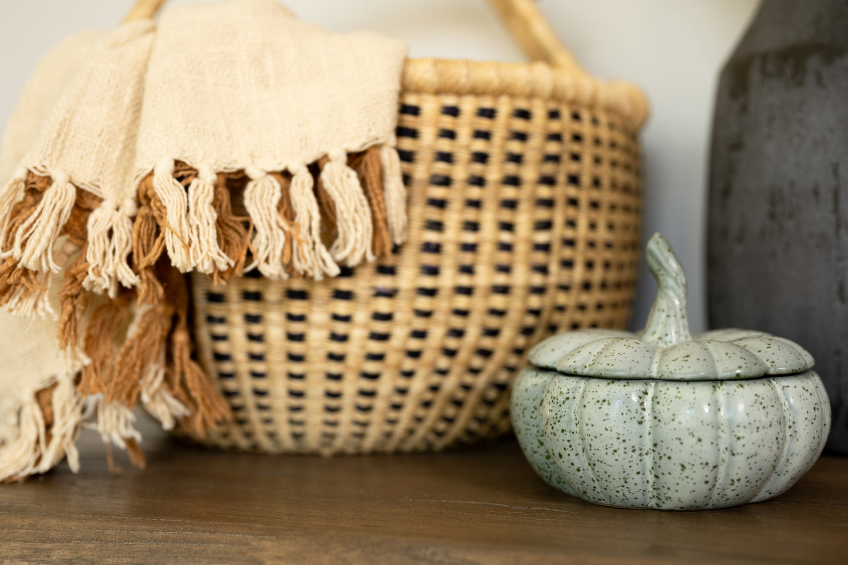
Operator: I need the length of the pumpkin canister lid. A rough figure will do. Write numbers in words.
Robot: twelve centimetres
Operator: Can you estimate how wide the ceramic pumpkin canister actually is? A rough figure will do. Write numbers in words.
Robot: thirteen centimetres
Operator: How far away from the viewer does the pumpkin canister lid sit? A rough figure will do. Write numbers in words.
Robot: forty-seven centimetres
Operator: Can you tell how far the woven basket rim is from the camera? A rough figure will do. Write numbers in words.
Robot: fifty-four centimetres
